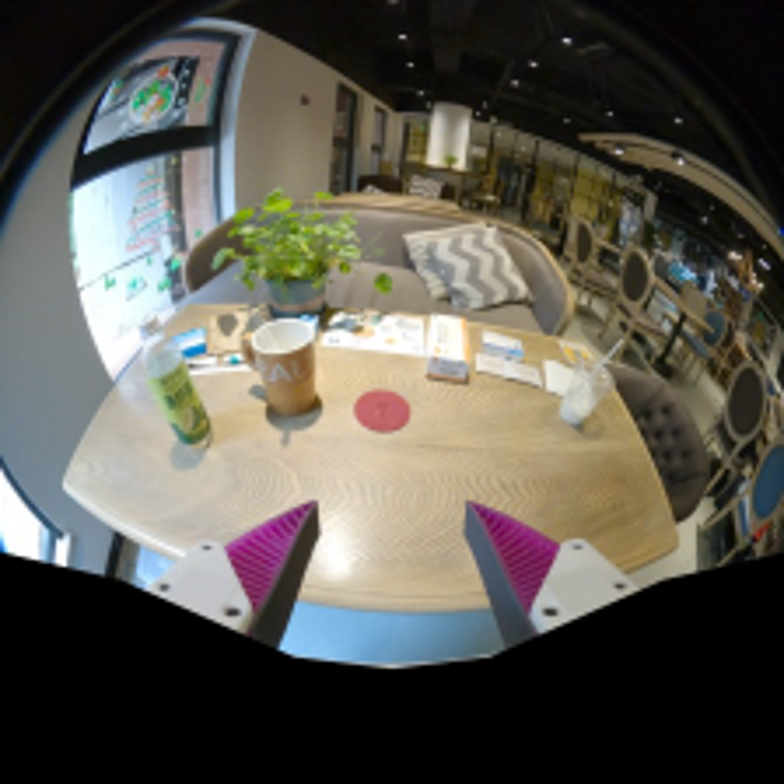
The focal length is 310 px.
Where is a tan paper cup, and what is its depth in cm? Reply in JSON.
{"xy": [285, 362], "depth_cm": 38.6}
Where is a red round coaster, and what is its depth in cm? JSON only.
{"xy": [383, 411], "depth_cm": 49.3}
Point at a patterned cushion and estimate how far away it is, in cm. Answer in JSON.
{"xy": [460, 260], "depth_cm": 124.6}
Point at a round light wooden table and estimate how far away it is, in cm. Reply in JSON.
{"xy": [421, 498], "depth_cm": 38.4}
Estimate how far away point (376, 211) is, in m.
1.45
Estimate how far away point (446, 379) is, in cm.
55.7
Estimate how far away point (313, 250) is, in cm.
54.7
